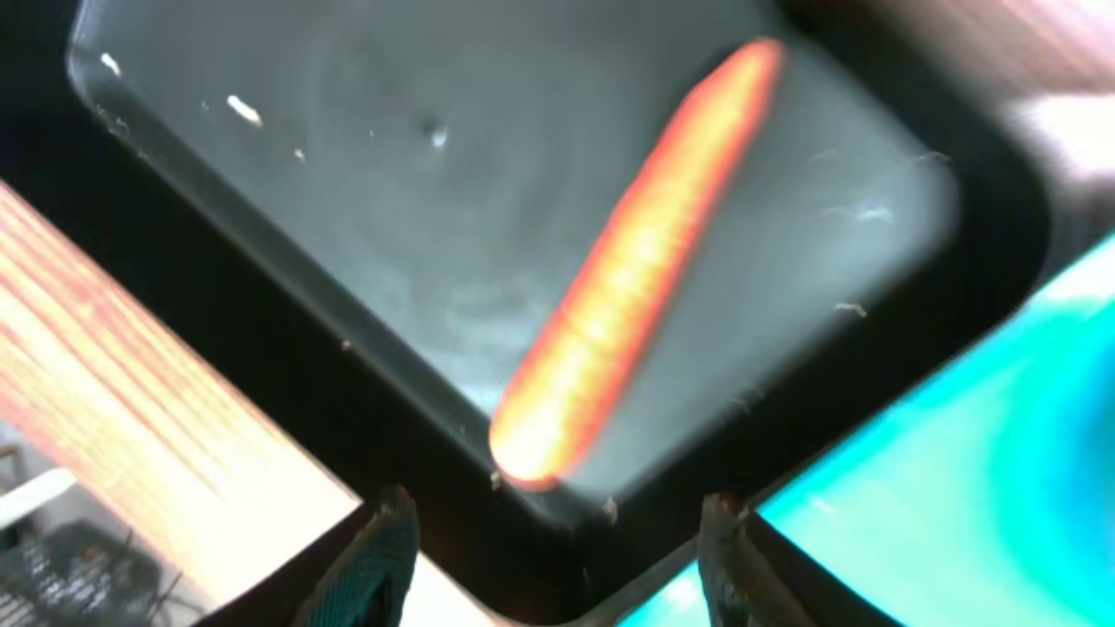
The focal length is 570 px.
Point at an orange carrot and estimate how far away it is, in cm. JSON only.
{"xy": [563, 392], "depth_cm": 17.1}
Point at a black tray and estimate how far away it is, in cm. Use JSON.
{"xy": [532, 549], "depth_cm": 20.1}
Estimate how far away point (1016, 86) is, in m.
0.130
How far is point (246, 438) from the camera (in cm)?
24.3
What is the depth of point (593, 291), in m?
0.169
